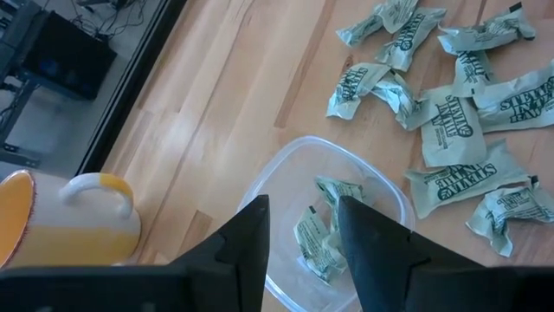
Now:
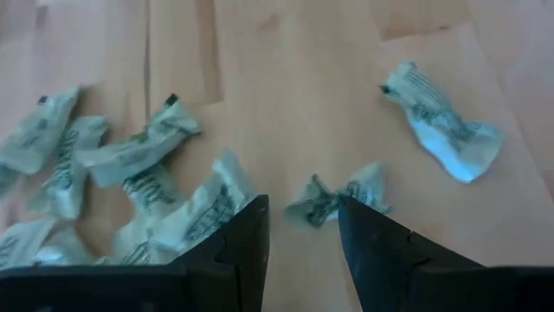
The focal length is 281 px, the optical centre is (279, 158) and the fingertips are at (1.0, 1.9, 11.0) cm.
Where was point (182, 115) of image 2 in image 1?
[522, 20]
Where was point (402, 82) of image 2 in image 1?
out of view
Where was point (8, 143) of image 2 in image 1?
[383, 9]
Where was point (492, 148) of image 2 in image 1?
out of view
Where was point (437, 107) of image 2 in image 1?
out of view
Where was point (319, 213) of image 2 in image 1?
out of view
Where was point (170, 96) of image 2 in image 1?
[515, 4]
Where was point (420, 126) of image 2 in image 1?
out of view
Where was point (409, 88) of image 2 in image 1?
out of view
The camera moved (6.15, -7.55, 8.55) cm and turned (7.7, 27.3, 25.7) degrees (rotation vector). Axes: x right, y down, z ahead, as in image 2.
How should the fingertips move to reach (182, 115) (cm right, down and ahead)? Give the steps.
Match in image 1: (522, 20)
Lens distortion: small
With the camera's turn undone = (522, 20) rotated by (-7.7, -27.3, -25.7) degrees = (291, 40)
Parallax in x = 291 - 182 = 109 px
Pixels from centre = 291 - 279 = 12 px
Depth = (focal length · move right - pixels from centre · move ahead) / parallax = (281 · 6.15 - 12 · 8.55) / 109 = (1728.15 - 102.6) / 109 = 1625.55 / 109 = 14.9 cm
Right of the camera = (x - centre x) · depth / focal length = (182 - 279) · 14.9 / 281 = -5.1 cm
Down from the camera = (y - centre y) · depth / focal length = (115 - 158) · 14.9 / 281 = -2.3 cm
From the fingertips = (right, down, depth) - fingertips = (-5.1, -2.3, 14.9) - (1.0, 1.9, 11.0) = (-6.1, -4.2, 3.9) cm
Is that point where the fingertips would close? no
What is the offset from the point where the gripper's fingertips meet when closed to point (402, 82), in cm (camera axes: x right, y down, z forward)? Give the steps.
Match in image 1: out of view, so can't triangulate
Depth ≈ 12.5 cm
Right of the camera = (x - centre x) · depth / focal length = (402 - 279) · 12.5 / 281 = 5.5 cm
Down from the camera = (y - centre y) · depth / focal length = (82 - 158) · 12.5 / 281 = -3.4 cm
From the fingertips = (right, down, depth) - fingertips = (5.5, -3.4, 12.5) - (1.0, 1.9, 11.0) = (4.5, -5.3, 1.5) cm
Is that point where the fingertips would close? no
